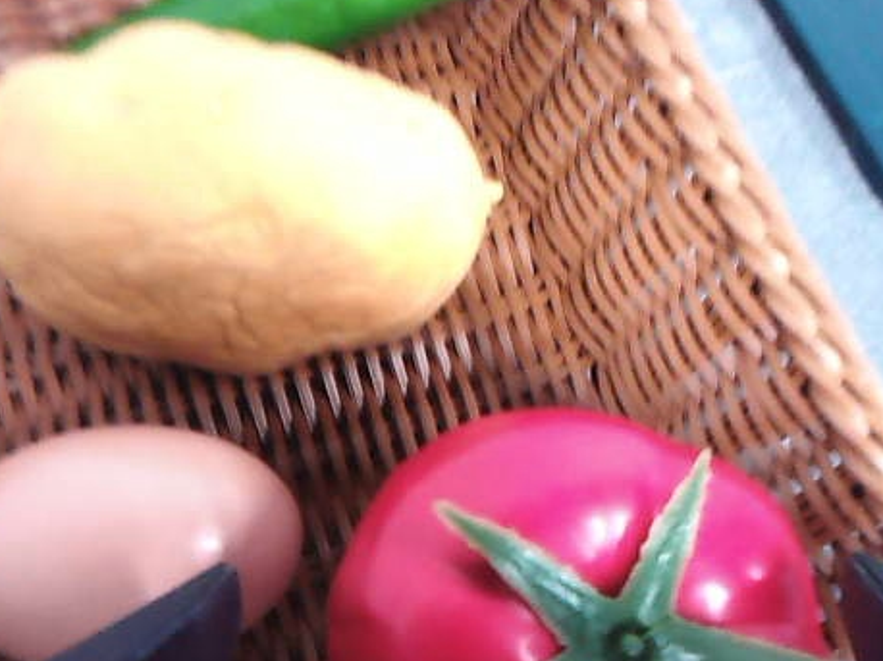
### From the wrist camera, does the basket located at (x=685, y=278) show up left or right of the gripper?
Right.

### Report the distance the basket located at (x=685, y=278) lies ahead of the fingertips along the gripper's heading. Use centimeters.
About 7.2 cm.

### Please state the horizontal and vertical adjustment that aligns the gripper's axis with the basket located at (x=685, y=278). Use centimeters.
Right: 2.8 cm, then up: 2.6 cm.

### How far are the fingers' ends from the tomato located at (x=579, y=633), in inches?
About 0.3 in.

